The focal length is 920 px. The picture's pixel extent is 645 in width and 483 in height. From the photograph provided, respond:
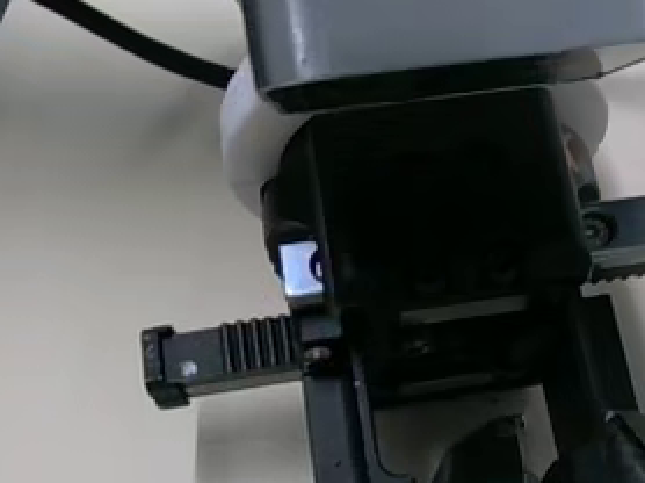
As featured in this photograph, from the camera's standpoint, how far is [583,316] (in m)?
0.131

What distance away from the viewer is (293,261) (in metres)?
0.132

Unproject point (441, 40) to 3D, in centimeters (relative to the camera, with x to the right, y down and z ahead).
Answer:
(1.1, -1.7, 8.2)

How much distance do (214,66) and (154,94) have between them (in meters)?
0.022

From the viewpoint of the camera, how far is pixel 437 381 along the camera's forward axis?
14.8 cm

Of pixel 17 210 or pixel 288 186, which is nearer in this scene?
pixel 288 186

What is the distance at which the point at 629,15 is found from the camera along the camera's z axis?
0.081 m

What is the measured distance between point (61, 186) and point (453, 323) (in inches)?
5.27

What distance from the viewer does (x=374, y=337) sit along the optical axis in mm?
129

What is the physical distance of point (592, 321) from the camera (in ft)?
0.431

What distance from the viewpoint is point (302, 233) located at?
135mm

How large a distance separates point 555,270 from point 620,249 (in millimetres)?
17

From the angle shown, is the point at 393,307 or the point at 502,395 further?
the point at 502,395

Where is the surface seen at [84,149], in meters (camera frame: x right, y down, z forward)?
(-0.058, -0.022, 0.243)

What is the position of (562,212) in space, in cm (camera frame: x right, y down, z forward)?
(3.3, -0.4, 12.3)

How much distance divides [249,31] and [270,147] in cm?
5.6

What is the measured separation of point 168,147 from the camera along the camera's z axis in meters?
0.239

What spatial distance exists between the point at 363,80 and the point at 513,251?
46mm

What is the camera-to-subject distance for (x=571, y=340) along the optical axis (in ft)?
0.429

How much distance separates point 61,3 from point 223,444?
4.39 inches
